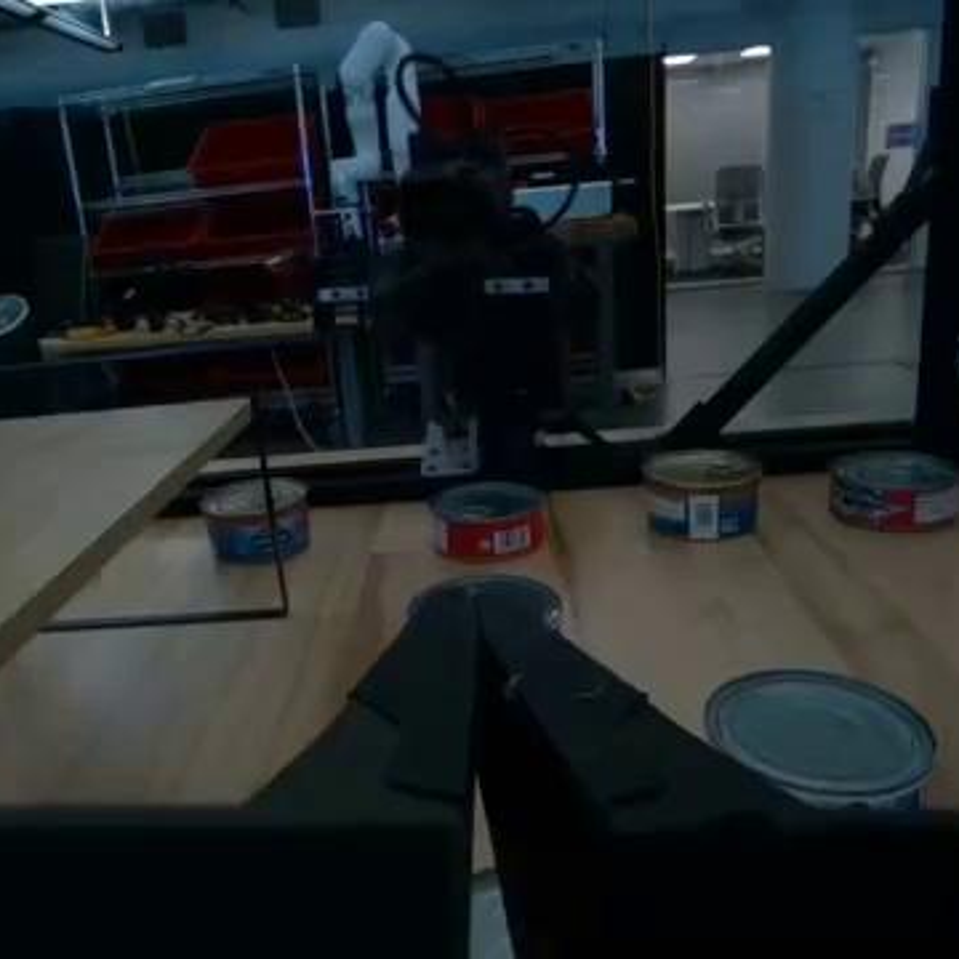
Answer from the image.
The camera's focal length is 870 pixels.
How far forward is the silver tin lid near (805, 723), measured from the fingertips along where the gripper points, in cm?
19.9
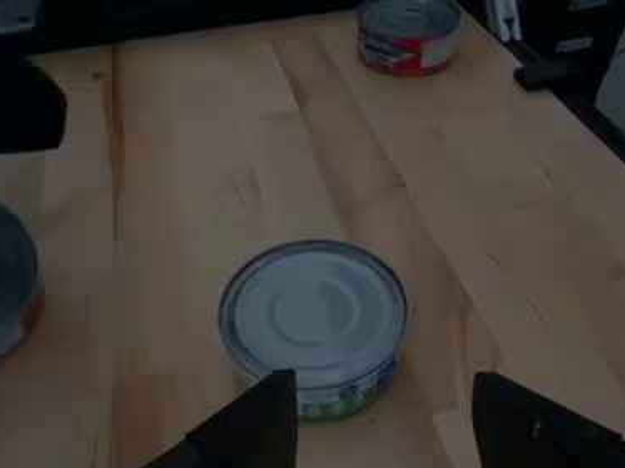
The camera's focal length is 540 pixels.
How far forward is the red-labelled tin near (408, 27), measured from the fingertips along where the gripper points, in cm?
38.4
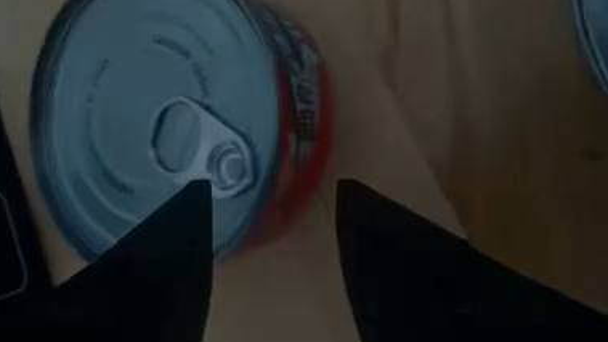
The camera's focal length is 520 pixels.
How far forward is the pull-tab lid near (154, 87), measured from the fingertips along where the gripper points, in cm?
2.4
